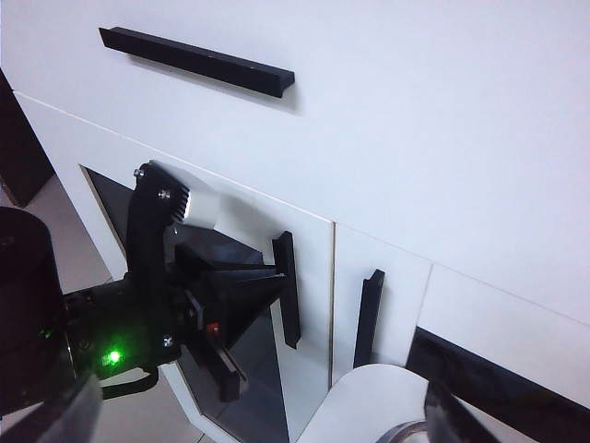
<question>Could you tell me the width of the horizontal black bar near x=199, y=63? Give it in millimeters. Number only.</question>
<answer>15</answer>
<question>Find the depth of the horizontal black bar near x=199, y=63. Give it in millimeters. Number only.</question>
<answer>243</answer>
